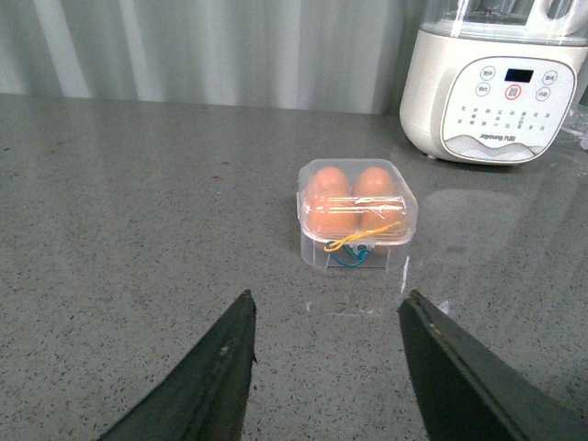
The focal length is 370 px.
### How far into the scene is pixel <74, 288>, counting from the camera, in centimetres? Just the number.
28.8

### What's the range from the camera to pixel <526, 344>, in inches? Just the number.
10.4

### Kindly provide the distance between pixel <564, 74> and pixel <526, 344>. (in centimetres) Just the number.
36.0

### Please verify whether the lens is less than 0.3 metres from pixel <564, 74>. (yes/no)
No

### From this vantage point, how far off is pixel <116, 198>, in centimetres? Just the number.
40.9

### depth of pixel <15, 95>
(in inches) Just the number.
29.7

